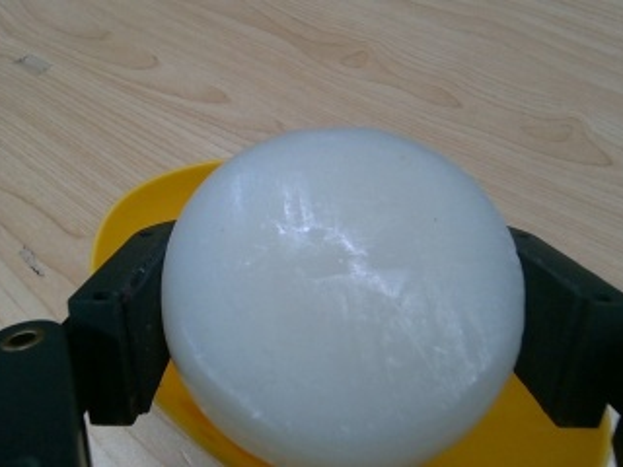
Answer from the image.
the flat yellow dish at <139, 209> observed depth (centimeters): 11.8
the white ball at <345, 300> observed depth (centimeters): 6.8
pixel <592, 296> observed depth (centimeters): 6.9
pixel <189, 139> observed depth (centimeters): 19.7
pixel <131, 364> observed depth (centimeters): 6.8
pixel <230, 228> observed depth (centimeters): 7.3
